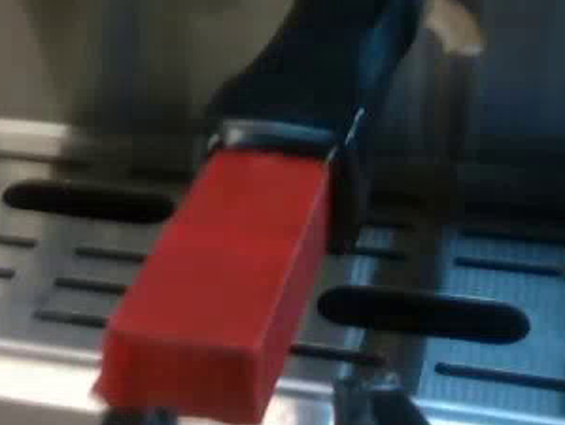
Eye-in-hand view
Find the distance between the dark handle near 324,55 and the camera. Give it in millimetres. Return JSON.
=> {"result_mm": 202}
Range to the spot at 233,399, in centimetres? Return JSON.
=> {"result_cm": 14.5}
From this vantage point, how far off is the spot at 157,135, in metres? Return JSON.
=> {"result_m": 0.391}
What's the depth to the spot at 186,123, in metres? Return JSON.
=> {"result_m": 0.387}
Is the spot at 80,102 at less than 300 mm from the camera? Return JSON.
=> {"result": false}
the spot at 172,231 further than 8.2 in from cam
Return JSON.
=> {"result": false}
